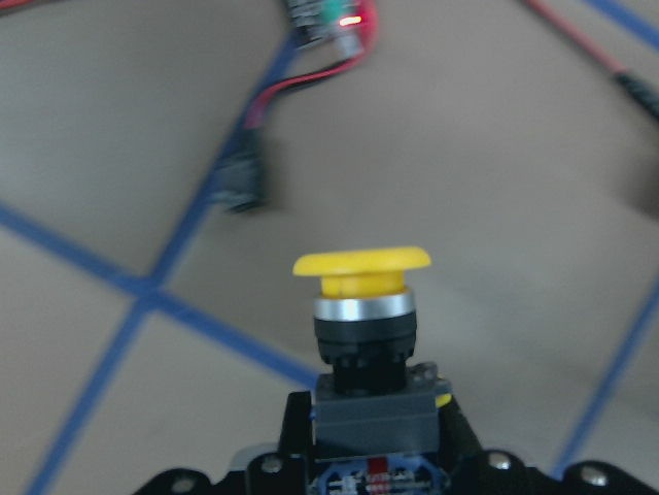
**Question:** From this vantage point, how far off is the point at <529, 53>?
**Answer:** About 25.4 cm.

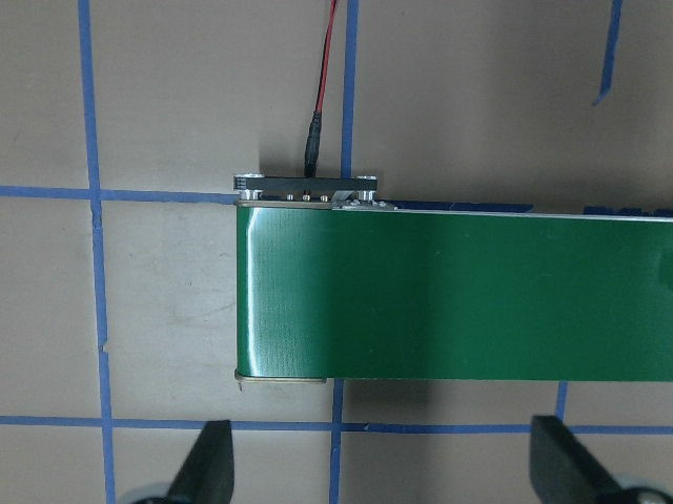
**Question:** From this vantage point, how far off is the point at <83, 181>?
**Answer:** About 46.3 cm.

